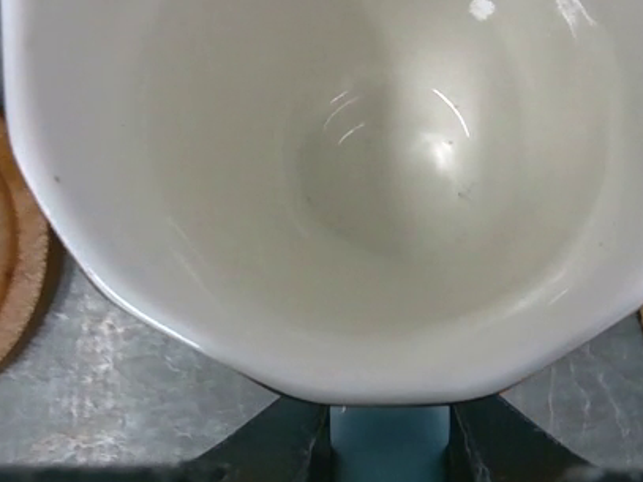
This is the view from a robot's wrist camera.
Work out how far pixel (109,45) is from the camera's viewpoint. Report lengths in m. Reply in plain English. The range from the camera to pixel (109,45) is 0.094 m.
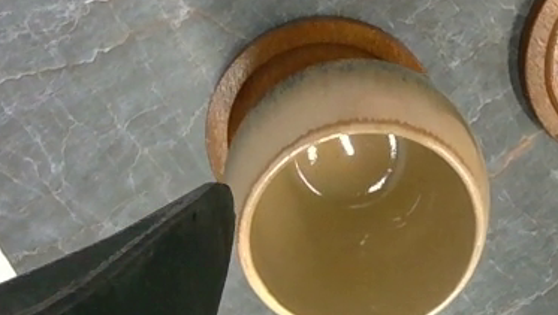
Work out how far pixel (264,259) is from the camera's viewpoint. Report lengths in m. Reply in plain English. The range from the camera to pixel (264,259) is 0.236 m.
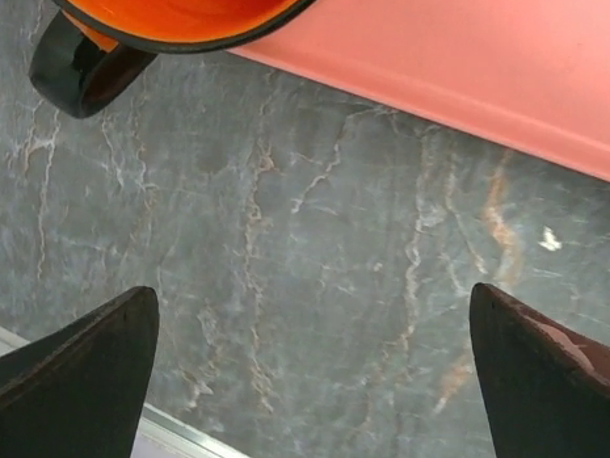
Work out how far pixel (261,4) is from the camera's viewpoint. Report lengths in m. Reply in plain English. The range from the camera to pixel (261,4) is 0.187 m.
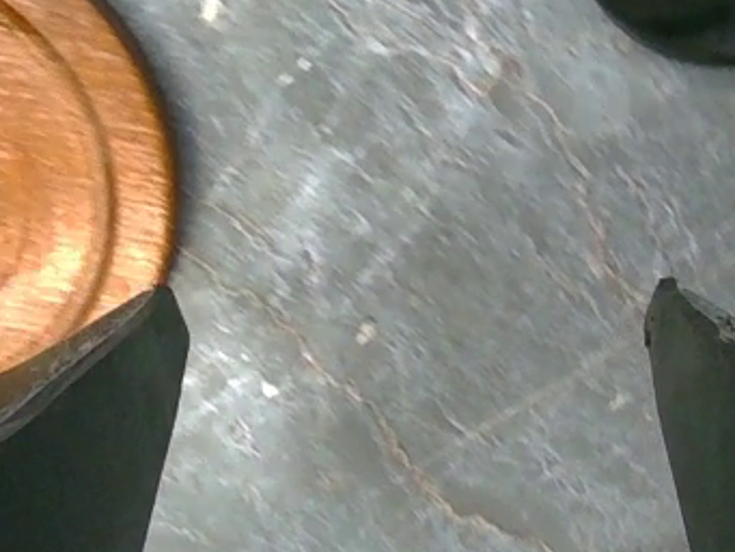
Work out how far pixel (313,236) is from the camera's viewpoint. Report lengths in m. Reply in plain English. The range from the camera to pixel (313,236) is 0.193 m.
